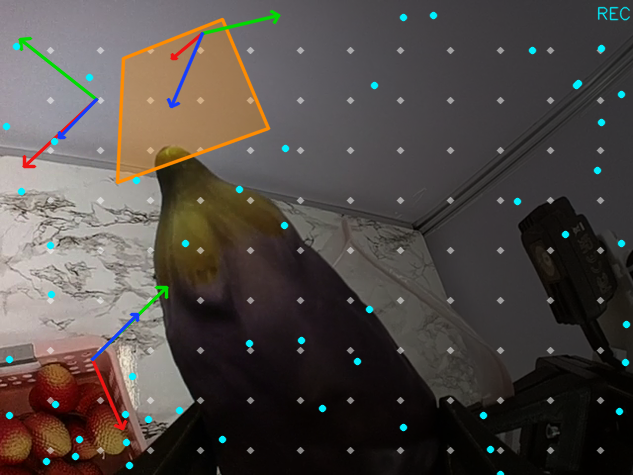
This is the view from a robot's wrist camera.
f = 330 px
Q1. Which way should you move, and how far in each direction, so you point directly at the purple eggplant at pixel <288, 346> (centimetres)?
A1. Roughly 0.8 cm left and 4.1 cm up.

